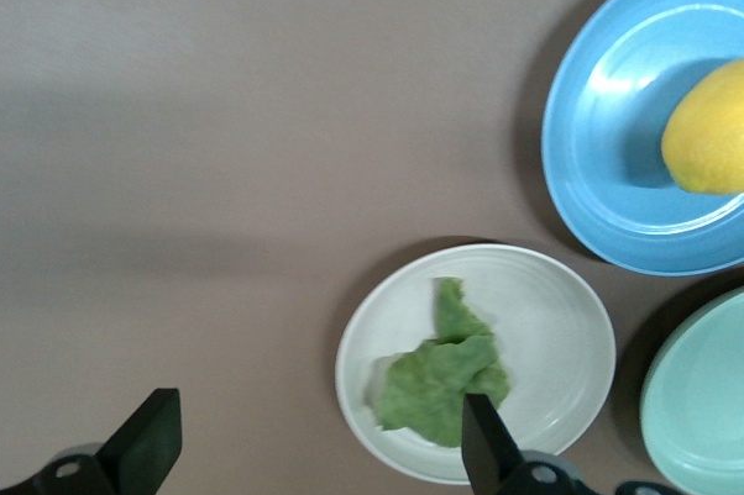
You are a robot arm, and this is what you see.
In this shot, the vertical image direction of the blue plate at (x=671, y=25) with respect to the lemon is up.
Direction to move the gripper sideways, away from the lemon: left.
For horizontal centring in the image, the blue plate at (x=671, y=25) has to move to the left.
